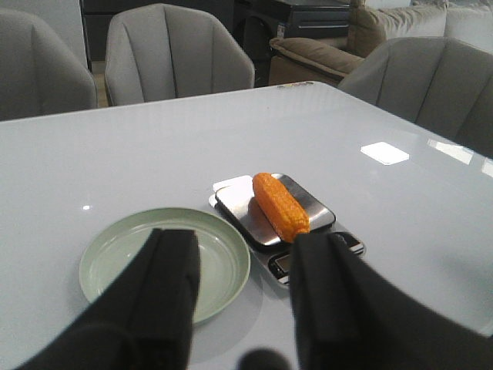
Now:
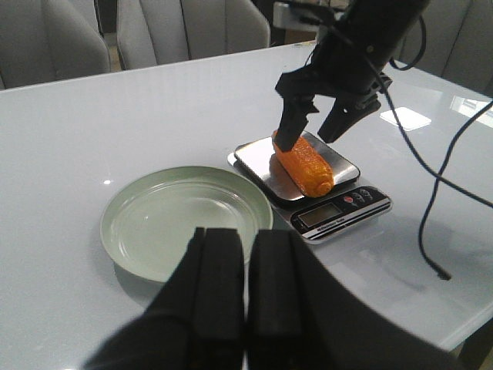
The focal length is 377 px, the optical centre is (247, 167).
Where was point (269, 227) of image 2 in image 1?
[247, 272]
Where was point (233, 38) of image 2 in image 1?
[219, 77]
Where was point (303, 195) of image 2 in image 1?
[280, 240]
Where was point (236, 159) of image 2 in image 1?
[217, 202]
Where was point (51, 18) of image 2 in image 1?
[40, 53]
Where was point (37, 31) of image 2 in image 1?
[26, 65]
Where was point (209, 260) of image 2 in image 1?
on the gripper
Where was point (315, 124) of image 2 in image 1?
[295, 167]
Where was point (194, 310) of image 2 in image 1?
on the gripper
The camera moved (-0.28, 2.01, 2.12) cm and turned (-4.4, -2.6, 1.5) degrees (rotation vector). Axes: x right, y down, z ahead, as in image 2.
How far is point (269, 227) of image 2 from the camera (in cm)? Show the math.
Same point in image 1: (247, 272)
Lens distortion: small
Corrected for the turn = (247, 272) rotated by (4.4, 2.6, -1.5) degrees = (266, 241)
Disparity in y = 241 − 227 = 14 px
Pixels from centre = 241 − 167 = 74 px
Depth = (focal length × move down − pixels from centre × move ahead) / disparity = (377 × 2.01 − 74 × 2.12) / 14 = (757.77 − 156.88) / 14 = 600.89 / 14 = 42.9 cm
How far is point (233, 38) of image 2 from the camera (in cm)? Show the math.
Same point in image 1: (219, 77)
Lens distortion: small
Corrected for the turn = (219, 77) rotated by (4.4, 2.6, -1.5) degrees = (233, 47)
Disparity in y = 47 − 38 = 9 px, too small to triangulate
Depth ≈ 121.6 cm
